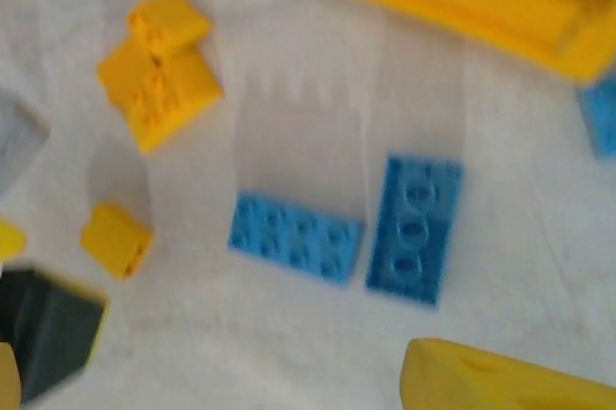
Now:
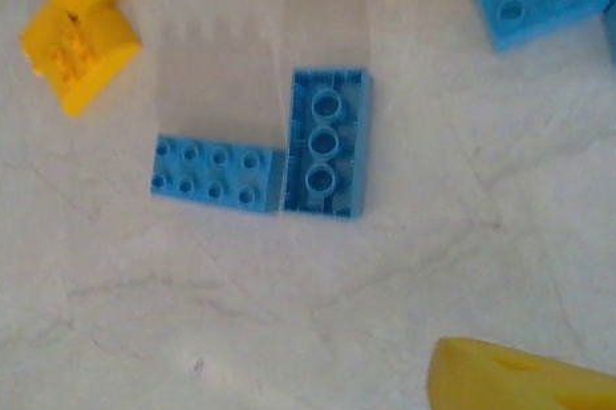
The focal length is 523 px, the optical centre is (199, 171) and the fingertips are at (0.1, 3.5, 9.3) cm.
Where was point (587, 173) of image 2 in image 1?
out of view
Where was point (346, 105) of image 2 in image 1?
[439, 195]
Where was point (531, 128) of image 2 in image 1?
out of view
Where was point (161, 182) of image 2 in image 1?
[240, 239]
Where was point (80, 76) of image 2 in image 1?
[160, 121]
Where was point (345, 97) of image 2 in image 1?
[438, 186]
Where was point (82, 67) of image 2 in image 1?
[164, 112]
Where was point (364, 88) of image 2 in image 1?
[459, 181]
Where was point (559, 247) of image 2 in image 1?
out of view
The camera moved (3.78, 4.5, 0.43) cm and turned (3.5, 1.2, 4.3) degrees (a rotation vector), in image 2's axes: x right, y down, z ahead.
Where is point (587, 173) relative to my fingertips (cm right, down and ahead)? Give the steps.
In image 1: out of view, so can't triangulate
Depth: about 19.6 cm
Right of the camera: about 14.7 cm
Down from the camera: about 0.1 cm
Offset = (right, down, depth) - fingertips = (14.7, 0.1, 19.6) - (0.1, 3.5, 9.3) = (14.6, -3.4, 10.3) cm
Between the fingers? no
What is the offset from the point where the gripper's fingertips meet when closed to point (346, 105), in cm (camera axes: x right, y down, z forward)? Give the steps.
In image 1: (439, 195)
Lens distortion: small
Without the rotation = (439, 195) rotated by (-3.5, -1.2, -4.3) degrees = (429, 209)
Shift in y = 209 - 105 = 104 px
Pixels from centre = 209 - 171 = 38 px
Depth = (focal length * move down - pixels from centre * move ahead) / shift = (523 * 4.5 - 38 * 0.43) / 104 = (2353.5 - 16.34) / 104 = 2337.16 / 104 = 22.5 cm
Right of the camera = (x - centre x) * depth / focal length = (346 - 199) * 22.5 / 523 = 6.3 cm
Down from the camera = (y - centre y) * depth / focal length = (105 - 171) * 22.5 / 523 = -2.8 cm
Offset = (right, down, depth) - fingertips = (6.3, -2.8, 22.5) - (0.1, 3.5, 9.3) = (6.2, -6.3, 13.2) cm
Between the fingers? no
